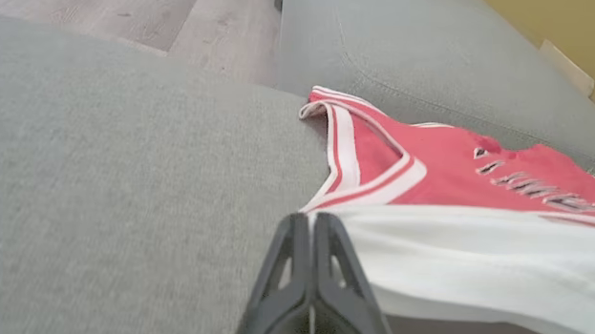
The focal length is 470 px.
Q: Is it the case that the point at (171, 289) is closer to the camera than the point at (138, 2)?
A: Yes
Q: Give me the range from the camera to the point at (222, 89).
A: Approx. 36.5 centimetres
Q: depth from camera for the point at (544, 90)
A: Approx. 74.9 centimetres
